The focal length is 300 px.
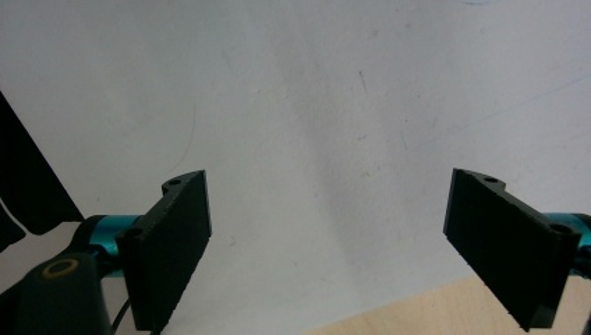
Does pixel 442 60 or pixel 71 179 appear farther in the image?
pixel 71 179

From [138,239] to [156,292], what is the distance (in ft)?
0.05

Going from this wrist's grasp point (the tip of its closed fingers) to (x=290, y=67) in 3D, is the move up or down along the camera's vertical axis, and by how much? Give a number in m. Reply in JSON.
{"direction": "up", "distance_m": 0.074}

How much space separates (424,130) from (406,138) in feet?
0.04

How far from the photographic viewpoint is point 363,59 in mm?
204

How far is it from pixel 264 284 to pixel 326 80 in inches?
6.60

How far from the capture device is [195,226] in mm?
93

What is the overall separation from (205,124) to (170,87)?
0.04 meters

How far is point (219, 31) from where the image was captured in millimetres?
200

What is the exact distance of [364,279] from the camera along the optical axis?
0.809ft

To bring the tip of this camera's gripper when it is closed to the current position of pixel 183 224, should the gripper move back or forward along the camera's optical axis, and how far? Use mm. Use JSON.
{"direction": "back", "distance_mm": 29}

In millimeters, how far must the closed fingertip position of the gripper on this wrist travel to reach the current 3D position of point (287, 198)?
119

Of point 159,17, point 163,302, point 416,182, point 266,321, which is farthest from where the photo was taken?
point 266,321

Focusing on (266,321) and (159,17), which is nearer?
(159,17)

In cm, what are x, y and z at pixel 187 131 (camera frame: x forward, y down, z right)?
(21.8, -2.5, -7.7)

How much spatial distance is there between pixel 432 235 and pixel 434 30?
149 mm

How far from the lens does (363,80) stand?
207 mm

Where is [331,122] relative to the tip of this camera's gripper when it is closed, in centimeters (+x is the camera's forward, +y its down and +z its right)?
(10.2, -3.8, 1.7)

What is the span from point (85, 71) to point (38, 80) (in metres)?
0.04

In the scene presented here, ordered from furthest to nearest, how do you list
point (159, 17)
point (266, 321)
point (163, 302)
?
point (266, 321) → point (159, 17) → point (163, 302)

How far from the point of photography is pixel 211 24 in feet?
0.65

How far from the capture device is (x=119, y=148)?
0.22 metres

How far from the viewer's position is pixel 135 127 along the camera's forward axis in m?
0.22

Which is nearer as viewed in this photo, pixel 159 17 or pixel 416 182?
pixel 159 17

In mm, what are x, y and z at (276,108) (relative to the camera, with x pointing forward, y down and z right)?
(213, -41, -13)

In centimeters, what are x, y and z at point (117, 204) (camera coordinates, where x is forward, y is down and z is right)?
(23.3, 2.9, -13.7)

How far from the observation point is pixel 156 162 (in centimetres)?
22.4
